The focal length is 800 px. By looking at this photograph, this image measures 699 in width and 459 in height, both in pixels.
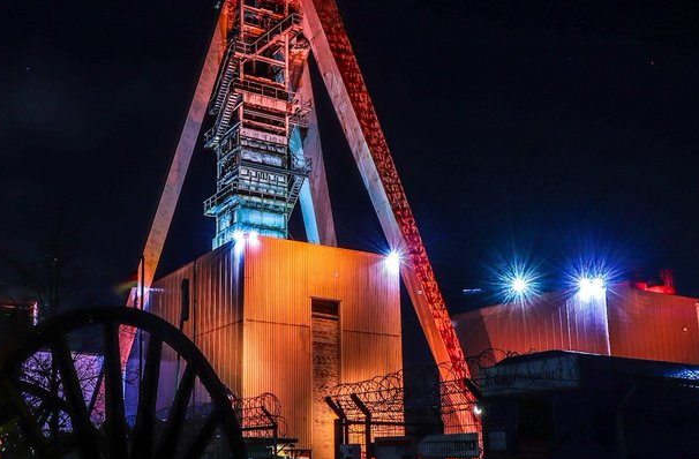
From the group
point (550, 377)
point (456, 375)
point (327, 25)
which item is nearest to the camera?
point (550, 377)

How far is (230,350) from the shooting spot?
3654 centimetres

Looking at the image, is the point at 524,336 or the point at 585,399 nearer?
the point at 585,399

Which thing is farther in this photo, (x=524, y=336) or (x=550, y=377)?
(x=524, y=336)

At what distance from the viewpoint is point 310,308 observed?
38164mm

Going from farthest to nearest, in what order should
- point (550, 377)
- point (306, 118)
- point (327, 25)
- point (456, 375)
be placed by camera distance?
point (306, 118) → point (327, 25) → point (456, 375) → point (550, 377)

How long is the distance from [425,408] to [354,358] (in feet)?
78.9

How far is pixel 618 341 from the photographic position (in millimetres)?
40478

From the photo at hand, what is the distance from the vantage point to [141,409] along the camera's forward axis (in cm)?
1228

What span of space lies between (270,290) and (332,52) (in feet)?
41.2

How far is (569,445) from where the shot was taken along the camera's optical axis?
1434cm

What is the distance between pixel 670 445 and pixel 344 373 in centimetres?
2395

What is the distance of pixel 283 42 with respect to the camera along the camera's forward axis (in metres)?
48.7

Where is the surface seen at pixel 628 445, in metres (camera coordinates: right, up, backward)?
(5.16, -4.00, -14.75)

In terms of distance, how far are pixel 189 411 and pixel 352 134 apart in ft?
52.4

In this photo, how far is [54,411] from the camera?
1697 centimetres

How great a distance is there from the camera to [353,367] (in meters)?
38.6

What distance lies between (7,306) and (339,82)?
18.6m

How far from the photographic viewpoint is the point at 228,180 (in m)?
45.7

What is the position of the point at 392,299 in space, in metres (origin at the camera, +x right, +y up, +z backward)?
(2.23, -3.60, -41.20)

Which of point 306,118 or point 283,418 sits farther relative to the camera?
point 306,118

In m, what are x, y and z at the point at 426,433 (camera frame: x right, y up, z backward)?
(1.88, -4.99, -19.55)

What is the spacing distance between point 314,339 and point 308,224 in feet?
35.9
